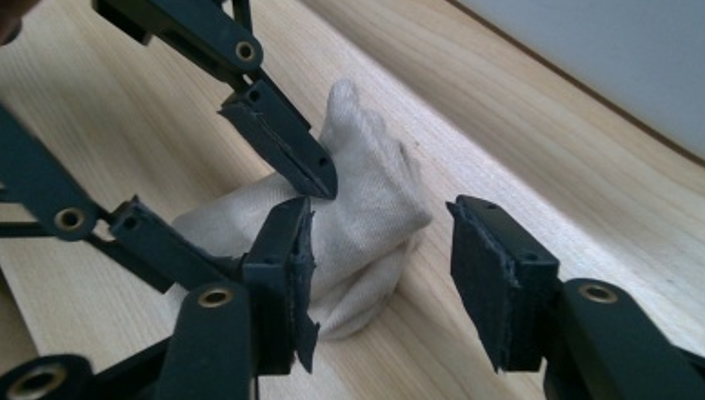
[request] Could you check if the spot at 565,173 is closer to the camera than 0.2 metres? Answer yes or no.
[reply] Yes
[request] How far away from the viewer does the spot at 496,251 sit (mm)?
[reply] 74 millimetres
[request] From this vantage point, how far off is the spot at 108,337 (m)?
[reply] 0.144 metres
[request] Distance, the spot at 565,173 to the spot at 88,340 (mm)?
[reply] 186 millimetres
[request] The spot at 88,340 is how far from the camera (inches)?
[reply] 5.7 inches
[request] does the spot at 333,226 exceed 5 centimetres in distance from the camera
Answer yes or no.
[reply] Yes
